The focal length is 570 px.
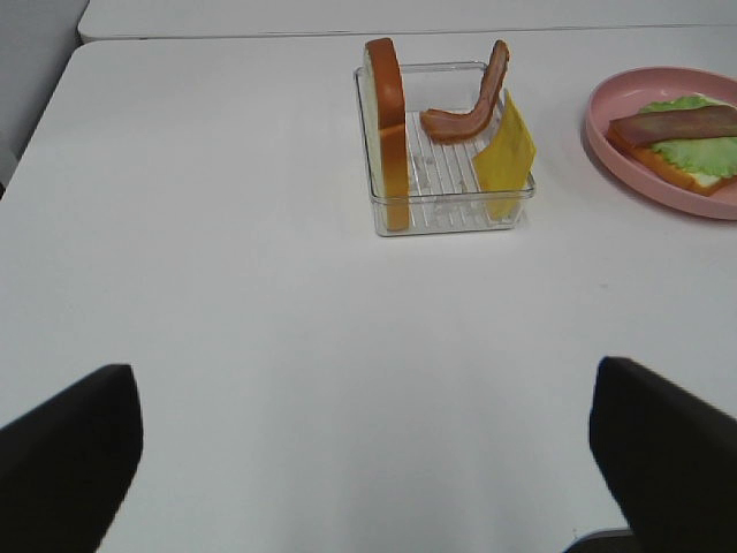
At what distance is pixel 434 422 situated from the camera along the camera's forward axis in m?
0.378

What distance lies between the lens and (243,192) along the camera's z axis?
20.37 inches

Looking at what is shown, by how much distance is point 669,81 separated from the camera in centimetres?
60.5

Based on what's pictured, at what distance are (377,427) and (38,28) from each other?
1.831 ft

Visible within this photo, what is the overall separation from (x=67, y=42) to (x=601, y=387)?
73.8 cm

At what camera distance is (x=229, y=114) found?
1.945 feet

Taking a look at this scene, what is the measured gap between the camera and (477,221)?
486 millimetres

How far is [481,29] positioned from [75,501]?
2.353ft

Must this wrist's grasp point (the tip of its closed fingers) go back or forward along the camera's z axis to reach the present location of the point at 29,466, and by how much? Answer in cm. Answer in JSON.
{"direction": "back", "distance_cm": 3.8}

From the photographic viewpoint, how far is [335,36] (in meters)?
0.696

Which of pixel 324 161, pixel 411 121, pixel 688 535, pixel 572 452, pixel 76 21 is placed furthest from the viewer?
pixel 76 21

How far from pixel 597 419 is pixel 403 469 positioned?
0.854 ft

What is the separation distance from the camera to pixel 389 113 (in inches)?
16.17

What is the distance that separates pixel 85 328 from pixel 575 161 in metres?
0.451

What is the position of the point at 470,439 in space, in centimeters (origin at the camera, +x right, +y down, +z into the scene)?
(6.8, 12.2, 37.1)

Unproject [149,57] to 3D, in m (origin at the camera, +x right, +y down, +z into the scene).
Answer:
(-0.250, -0.224, 0.660)

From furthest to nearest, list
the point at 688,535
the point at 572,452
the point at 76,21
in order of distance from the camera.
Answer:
1. the point at 76,21
2. the point at 572,452
3. the point at 688,535

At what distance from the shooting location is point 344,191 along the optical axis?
1.708ft

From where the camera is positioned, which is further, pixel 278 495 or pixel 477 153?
pixel 477 153

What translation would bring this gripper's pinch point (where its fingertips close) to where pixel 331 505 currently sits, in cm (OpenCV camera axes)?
(-2.1, 12.1, 22.2)

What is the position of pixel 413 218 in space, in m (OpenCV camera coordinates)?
(0.040, -0.028, 0.476)

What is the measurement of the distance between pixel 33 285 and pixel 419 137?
0.365 meters

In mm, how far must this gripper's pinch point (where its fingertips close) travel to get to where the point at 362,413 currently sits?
272

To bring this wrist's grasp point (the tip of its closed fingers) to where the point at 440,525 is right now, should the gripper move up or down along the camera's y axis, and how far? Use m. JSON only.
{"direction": "down", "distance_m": 0.129}

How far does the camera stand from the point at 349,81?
635 millimetres

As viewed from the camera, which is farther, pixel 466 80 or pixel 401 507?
pixel 466 80

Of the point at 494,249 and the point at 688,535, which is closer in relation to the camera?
the point at 688,535
